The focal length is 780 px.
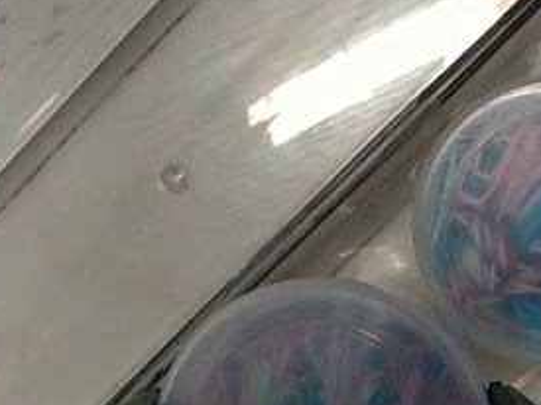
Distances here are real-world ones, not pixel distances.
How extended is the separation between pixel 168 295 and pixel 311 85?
2.82 inches

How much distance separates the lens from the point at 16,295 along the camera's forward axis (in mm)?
233

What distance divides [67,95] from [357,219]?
87 millimetres

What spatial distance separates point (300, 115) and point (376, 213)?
0.113ft

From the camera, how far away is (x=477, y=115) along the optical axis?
0.539 ft

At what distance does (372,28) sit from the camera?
0.22m

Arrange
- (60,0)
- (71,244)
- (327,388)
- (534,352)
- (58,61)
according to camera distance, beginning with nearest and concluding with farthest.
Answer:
(327,388) → (534,352) → (60,0) → (58,61) → (71,244)

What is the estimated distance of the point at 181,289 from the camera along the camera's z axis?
224mm

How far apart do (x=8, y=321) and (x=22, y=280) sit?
0.51 inches

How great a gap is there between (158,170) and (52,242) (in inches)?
1.49

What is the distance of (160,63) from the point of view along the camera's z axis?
8.93 inches

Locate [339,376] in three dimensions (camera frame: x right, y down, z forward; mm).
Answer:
(11, 29, 128)

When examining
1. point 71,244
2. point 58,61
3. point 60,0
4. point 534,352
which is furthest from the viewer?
point 71,244

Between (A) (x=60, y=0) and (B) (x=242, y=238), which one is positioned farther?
(B) (x=242, y=238)

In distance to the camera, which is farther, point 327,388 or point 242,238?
point 242,238

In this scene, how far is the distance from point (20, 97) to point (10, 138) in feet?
0.07

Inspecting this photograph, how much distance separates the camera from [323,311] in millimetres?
132

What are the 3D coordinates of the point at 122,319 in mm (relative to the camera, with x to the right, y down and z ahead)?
(-42, 34, 228)

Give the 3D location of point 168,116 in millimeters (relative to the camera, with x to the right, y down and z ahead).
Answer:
(-28, -23, 226)

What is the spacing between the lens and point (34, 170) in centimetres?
23.1

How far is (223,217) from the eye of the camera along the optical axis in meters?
0.22

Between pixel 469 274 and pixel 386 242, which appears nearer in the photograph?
pixel 469 274

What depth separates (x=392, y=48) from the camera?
216mm
